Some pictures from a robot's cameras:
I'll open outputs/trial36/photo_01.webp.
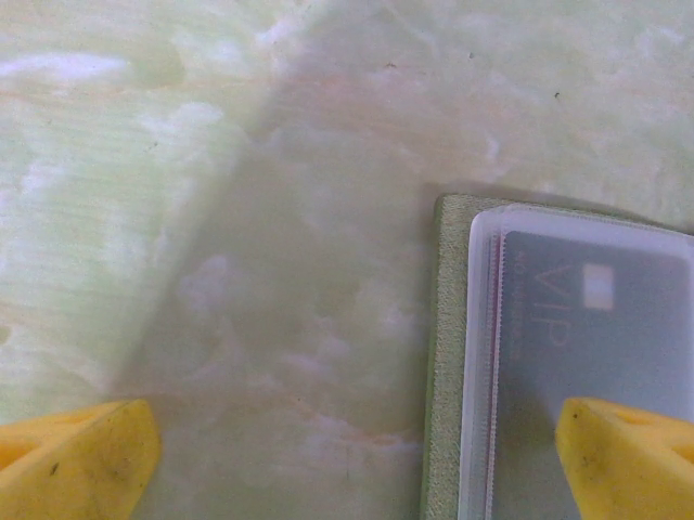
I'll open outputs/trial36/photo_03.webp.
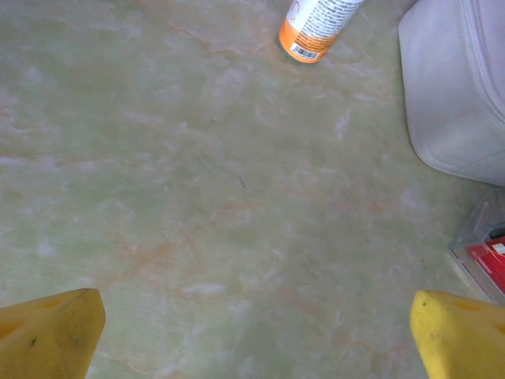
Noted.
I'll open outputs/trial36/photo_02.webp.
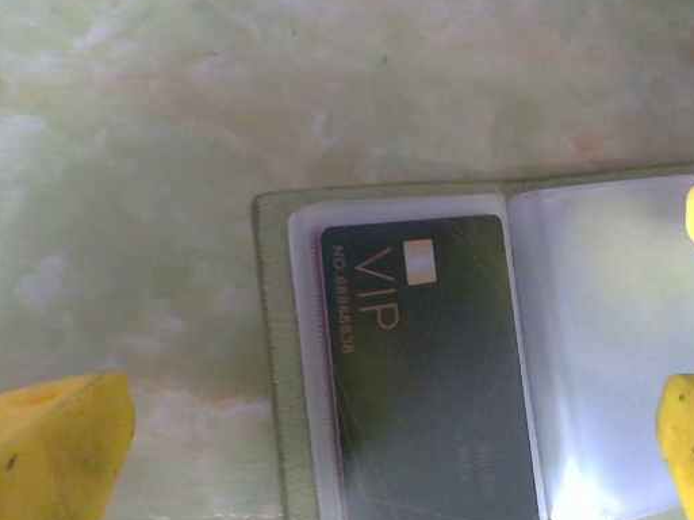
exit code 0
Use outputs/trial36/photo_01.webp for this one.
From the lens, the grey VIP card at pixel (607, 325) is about ten centimetres away.
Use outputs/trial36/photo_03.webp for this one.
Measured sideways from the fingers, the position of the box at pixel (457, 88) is eighteen centimetres to the right.
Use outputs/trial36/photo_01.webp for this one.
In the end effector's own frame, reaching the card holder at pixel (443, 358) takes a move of two centimetres to the right, zero centimetres up and one centimetre forward.
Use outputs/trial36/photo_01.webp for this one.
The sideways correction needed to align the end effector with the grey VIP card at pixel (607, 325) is six centimetres to the right.
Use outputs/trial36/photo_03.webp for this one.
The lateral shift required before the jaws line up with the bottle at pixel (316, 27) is five centimetres to the right.
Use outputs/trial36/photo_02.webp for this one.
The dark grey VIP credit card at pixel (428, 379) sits five centimetres from the gripper's fingertips.
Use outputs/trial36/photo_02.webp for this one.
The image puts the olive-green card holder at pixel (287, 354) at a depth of fifteen centimetres.
